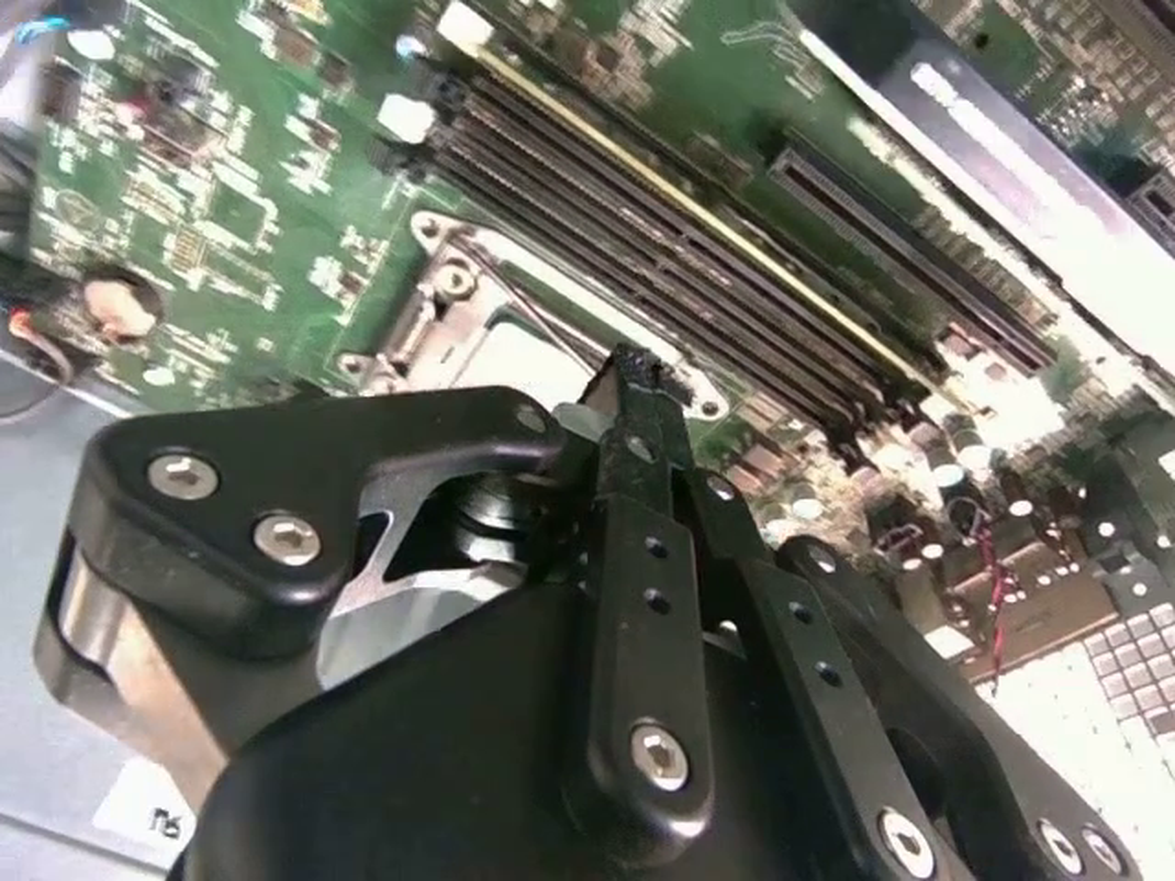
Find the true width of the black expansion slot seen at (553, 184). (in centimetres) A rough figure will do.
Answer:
3 cm
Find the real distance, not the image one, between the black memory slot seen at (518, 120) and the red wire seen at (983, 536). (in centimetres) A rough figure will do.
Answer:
17 cm
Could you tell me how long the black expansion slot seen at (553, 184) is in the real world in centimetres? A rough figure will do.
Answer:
13 cm
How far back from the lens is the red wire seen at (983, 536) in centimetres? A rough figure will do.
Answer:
21 cm
